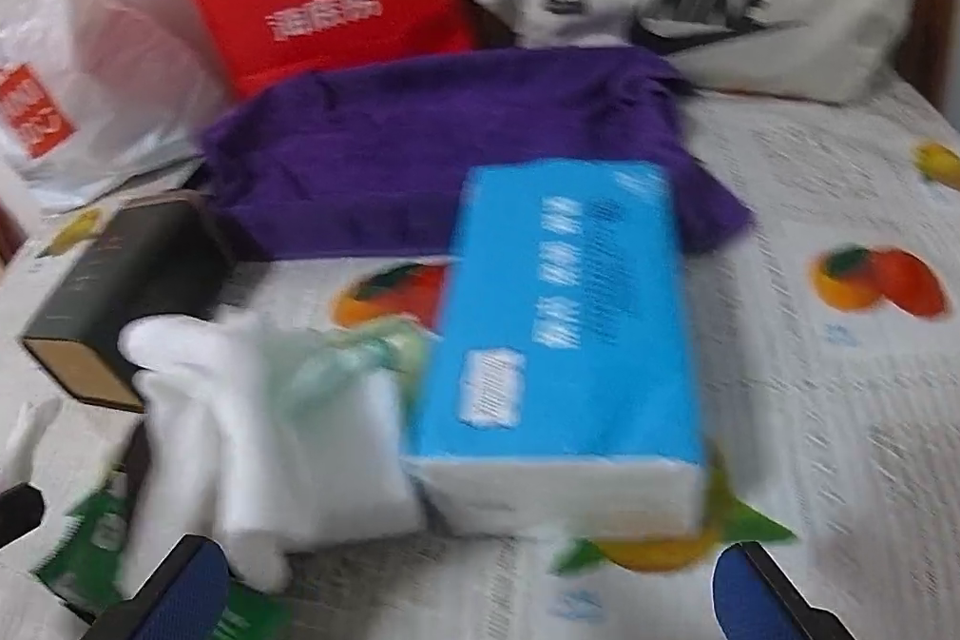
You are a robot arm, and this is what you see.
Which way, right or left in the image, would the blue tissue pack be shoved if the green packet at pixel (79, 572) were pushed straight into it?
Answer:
right
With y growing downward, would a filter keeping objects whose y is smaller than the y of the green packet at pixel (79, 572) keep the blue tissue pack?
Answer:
yes
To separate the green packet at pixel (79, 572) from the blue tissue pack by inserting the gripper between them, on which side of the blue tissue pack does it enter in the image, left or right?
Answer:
left
